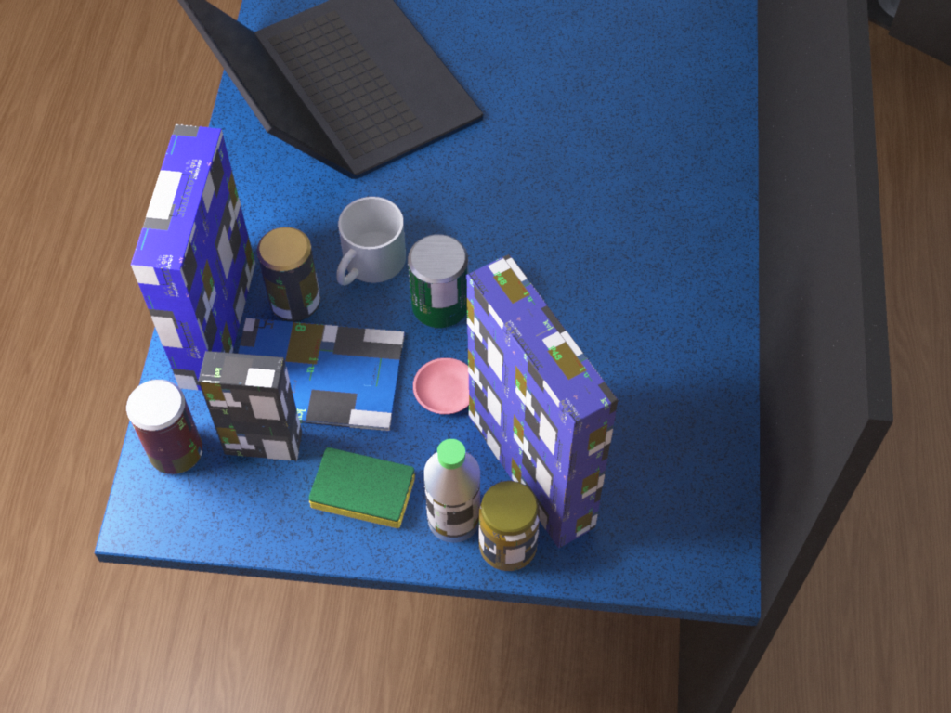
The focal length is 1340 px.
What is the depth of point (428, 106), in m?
1.90
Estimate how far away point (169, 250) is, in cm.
145.4
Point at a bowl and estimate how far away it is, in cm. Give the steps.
Position in the image: (442, 385)
Edge pixels: (441, 358), (441, 412)
Span in the image = 412 - 358 = 54 px
Real span ~ 7.1 cm
Depth = focal length * real span / span in the image = 1340 * 7.1 / 54 = 176.2 cm
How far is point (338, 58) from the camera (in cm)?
194.4
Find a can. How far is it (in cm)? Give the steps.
Position in the image: (164, 426)
Edge pixels: (139, 439), (191, 415)
Span in the image = sqrt((191 - 139)**2 + (439 - 415)**2) = 57 px
Real span ~ 6.5 cm
Depth = focal length * real span / span in the image = 1340 * 6.5 / 57 = 152.8 cm
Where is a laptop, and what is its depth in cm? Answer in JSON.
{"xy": [341, 81], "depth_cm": 192.1}
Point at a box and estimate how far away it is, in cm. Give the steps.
Position in the image: (194, 252)
Edge pixels: (168, 361), (224, 143)
Span in the image = sqrt((224 - 168)**2 + (361 - 143)**2) = 225 px
Real span ~ 26.8 cm
Depth = focal length * real span / span in the image = 1340 * 26.8 / 225 = 159.6 cm
